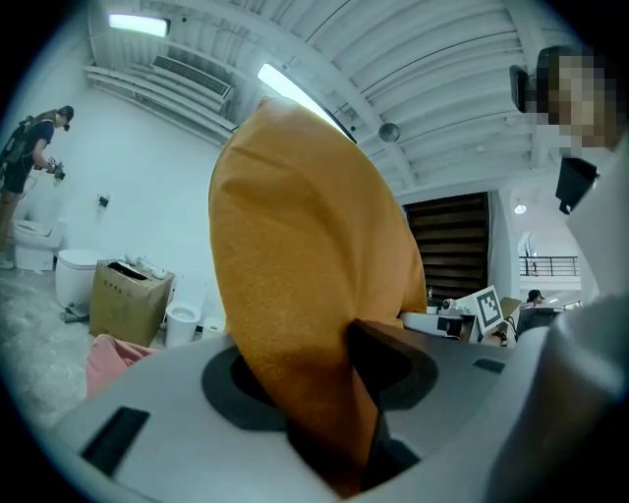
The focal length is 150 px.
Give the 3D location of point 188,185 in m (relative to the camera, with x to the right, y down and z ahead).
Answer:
(-1.631, -0.805, 1.450)

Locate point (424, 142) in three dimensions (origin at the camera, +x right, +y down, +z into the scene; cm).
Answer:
(121.6, -120.1, 125.3)

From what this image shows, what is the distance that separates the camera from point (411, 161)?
5.108ft

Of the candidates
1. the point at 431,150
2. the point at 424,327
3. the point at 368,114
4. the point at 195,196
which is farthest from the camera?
the point at 195,196

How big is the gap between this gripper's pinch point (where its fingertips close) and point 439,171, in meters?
2.35

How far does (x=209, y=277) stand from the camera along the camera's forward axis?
1.62m

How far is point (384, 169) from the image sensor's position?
183.4cm

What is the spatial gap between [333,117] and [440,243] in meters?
2.50

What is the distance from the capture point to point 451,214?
174.7 centimetres

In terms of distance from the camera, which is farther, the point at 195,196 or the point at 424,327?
the point at 195,196

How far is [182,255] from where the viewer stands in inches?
55.95

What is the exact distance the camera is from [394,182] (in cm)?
197.7

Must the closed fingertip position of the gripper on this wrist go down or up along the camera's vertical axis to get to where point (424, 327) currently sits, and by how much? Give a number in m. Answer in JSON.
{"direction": "down", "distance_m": 0.054}

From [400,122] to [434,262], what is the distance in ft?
7.80

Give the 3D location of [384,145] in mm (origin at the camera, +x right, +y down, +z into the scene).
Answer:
(722, -1095, 1317)

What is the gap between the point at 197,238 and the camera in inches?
60.65

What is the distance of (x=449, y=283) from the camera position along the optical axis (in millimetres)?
2249

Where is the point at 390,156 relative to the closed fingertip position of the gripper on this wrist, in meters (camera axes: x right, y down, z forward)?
(0.823, -1.091, 1.309)

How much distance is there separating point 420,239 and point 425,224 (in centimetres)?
30.7

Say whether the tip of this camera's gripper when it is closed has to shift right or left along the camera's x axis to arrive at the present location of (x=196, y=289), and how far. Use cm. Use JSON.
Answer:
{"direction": "left", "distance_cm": 135.4}

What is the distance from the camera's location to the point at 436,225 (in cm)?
200.3

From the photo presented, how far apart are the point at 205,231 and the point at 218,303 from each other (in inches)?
36.73

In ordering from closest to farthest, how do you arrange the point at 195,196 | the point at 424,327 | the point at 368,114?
the point at 424,327 < the point at 368,114 < the point at 195,196

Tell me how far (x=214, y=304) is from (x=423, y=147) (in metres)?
3.19

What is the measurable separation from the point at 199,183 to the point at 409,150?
8.739ft

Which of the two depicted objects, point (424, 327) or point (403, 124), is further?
point (403, 124)
